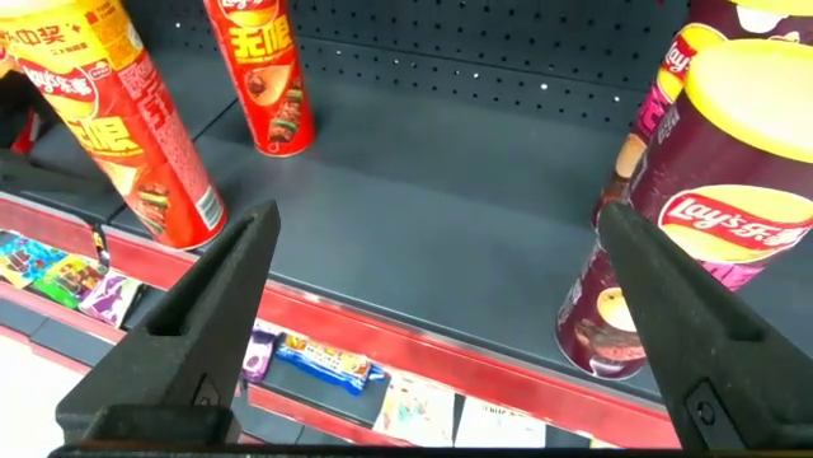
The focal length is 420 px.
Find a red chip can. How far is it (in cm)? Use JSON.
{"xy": [71, 38], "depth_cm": 21.6}
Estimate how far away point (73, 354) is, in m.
1.141
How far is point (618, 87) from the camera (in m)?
0.428
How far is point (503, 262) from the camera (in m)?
0.349
